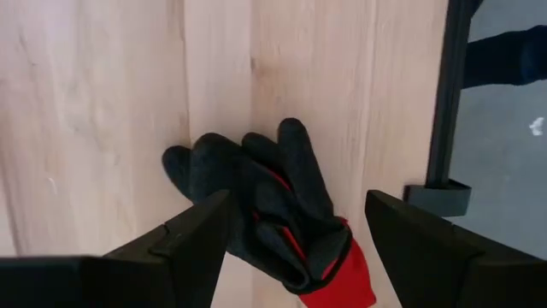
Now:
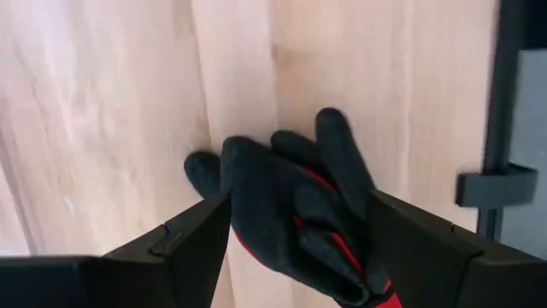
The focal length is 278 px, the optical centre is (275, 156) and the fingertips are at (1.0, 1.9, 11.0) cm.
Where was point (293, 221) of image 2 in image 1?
[251, 214]
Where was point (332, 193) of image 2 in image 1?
[288, 192]
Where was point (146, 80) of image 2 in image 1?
[137, 77]
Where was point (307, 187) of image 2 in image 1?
[266, 185]
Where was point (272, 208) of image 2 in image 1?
[234, 201]
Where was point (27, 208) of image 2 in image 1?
[12, 183]
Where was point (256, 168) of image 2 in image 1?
[223, 165]
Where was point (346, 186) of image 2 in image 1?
[299, 187]
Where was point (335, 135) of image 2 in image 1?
[294, 142]
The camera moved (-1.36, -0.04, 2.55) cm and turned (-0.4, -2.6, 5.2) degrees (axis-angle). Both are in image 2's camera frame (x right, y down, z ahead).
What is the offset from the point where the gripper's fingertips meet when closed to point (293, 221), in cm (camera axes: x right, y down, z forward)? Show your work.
In image 1: (251, 214)
Lens distortion: small
With the camera's turn undone = (251, 214) rotated by (0.4, 2.6, -5.2) degrees = (269, 213)
Shift in x = 269 - 293 = -24 px
Pixels from centre = 269 - 275 = -6 px
Depth = (focal length · move right - pixels from centre · move ahead) / shift = (278 · (-1.36) - (-6) · 2.55) / (-24) = (-378.08 - (-15.3)) / (-24) = -362.78 / (-24) = 15.1 cm
Right of the camera = (x - centre x) · depth / focal length = (293 - 275) · 15.1 / 278 = 1.0 cm
Down from the camera = (y - centre y) · depth / focal length = (221 - 156) · 15.1 / 278 = 3.5 cm
Offset = (right, down, depth) - fingertips = (1.0, 3.5, 15.1) - (1.0, 1.9, 11.0) = (0.0, 1.6, 4.1) cm
If I closed now, would that point be between the fingertips? no
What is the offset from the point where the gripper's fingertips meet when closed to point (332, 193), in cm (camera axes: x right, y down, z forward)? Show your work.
In image 1: (288, 192)
Lens distortion: small
With the camera's turn undone = (288, 192) rotated by (0.4, 2.6, -5.2) degrees = (304, 188)
Shift in x = 304 - 332 = -28 px
Pixels from centre = 304 - 275 = 29 px
Depth = (focal length · move right - pixels from centre · move ahead) / shift = (278 · (-1.36) - 29 · 2.55) / (-28) = (-378.08 - 73.95) / (-28) = -452.03 / (-28) = 16.1 cm
Right of the camera = (x - centre x) · depth / focal length = (332 - 275) · 16.1 / 278 = 3.3 cm
Down from the camera = (y - centre y) · depth / focal length = (193 - 156) · 16.1 / 278 = 2.1 cm
Offset = (right, down, depth) - fingertips = (3.3, 2.1, 16.1) - (1.0, 1.9, 11.0) = (2.3, 0.2, 5.1) cm
If I closed now, would that point be between the fingertips? no
